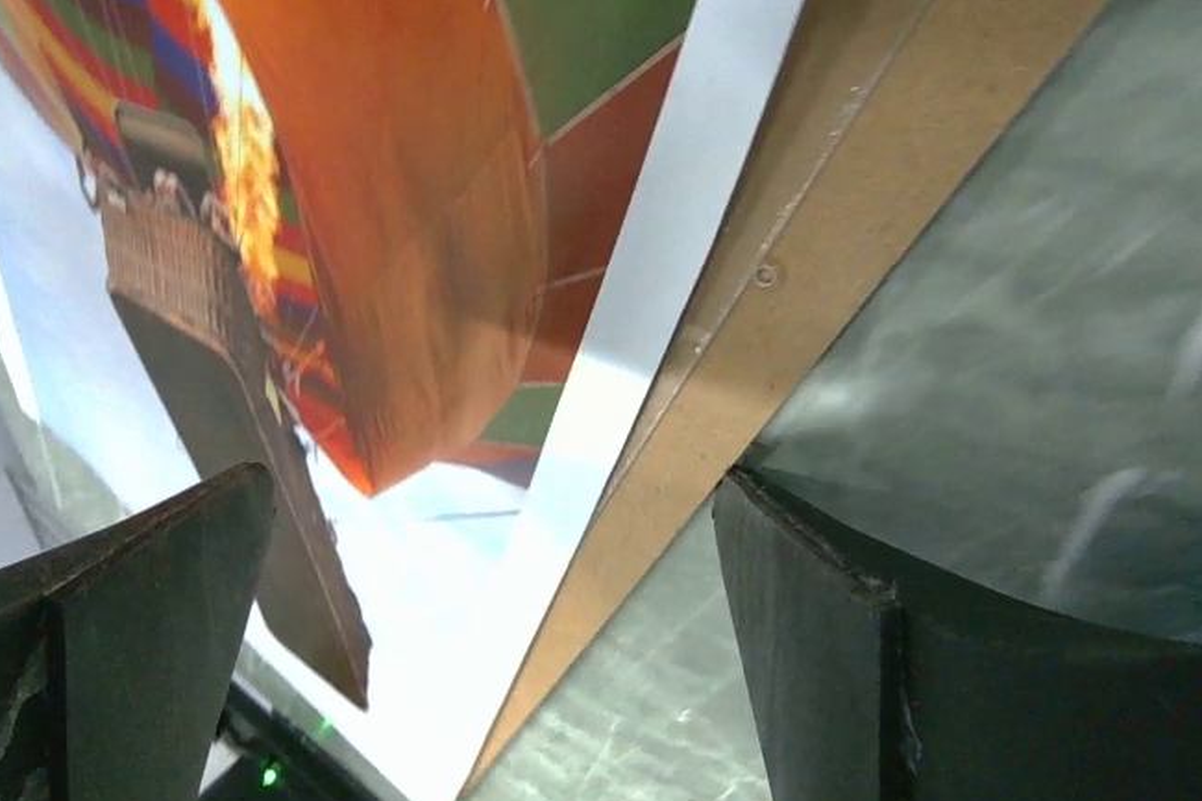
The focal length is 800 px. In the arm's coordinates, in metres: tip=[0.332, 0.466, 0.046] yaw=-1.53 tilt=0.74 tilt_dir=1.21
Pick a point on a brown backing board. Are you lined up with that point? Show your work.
Brown backing board: pixel (944, 21)
Where the gripper would land if lowered straight down: (576, 417)
Error right in the image ≈ 0.048 m
Error up in the image ≈ 0.081 m
Image right, in the arm's axes = (cos(yaw), sin(yaw)) = (cos(-1.53), sin(-1.53)) = (0.041, -0.999)
Image up, in the arm's axes = (-sin(yaw), cos(yaw)) = (0.999, 0.041)
Move = error right × image right + error up × image up = 0.048 × (0.041, -0.999) + 0.081 × (0.999, 0.041) = (0.083, -0.045) m
New position = tip + move = (0.332, 0.466) + (0.083, -0.045) = (0.415, 0.421) m
Distance to move = √(0.083² + (-0.045)²) = 0.094 m
Lined up (within 0.02 m)? 0.094 ≥ 0.02, so no
